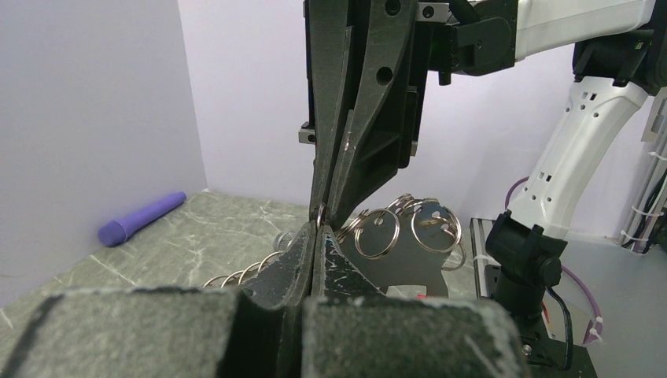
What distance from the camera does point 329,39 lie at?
0.173m

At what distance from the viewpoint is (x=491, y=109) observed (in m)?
0.674

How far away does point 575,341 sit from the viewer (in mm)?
455

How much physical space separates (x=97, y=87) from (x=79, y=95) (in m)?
0.039

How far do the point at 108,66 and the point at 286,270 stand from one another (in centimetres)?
74.1

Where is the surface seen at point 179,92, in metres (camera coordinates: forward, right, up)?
(0.829, -0.375, 0.242)

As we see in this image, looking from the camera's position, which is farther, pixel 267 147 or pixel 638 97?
pixel 267 147

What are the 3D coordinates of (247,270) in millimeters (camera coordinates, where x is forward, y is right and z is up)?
(562, -141, -131)

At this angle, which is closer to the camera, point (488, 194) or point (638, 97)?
point (638, 97)

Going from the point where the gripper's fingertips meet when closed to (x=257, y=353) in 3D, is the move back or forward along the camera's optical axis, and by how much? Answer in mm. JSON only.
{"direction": "back", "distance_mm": 103}

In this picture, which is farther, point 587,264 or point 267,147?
point 267,147

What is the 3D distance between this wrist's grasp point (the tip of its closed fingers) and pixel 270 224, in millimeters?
629

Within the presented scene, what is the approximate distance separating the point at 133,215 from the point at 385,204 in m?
0.561

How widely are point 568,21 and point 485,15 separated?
0.110 metres

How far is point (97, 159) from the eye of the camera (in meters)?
0.648

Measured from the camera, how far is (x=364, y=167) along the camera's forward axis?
0.608 ft

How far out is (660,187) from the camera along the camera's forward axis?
2.000 ft

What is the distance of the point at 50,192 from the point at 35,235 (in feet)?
0.242

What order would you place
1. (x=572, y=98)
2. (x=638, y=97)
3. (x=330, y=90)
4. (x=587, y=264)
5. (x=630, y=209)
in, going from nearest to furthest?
(x=330, y=90) < (x=638, y=97) < (x=572, y=98) < (x=587, y=264) < (x=630, y=209)

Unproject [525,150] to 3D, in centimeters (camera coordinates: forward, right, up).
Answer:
(68.6, 39.1, 8.2)

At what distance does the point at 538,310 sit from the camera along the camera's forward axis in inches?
18.78

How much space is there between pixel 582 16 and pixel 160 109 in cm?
78.4

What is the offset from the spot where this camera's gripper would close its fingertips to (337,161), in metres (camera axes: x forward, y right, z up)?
(0.013, 0.009, 0.032)

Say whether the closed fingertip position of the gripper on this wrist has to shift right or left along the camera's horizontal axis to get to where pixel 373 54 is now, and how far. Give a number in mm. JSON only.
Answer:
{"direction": "right", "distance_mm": 26}

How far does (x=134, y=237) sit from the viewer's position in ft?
2.330

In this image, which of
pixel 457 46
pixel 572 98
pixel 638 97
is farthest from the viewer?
pixel 572 98

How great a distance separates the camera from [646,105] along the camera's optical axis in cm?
59.6
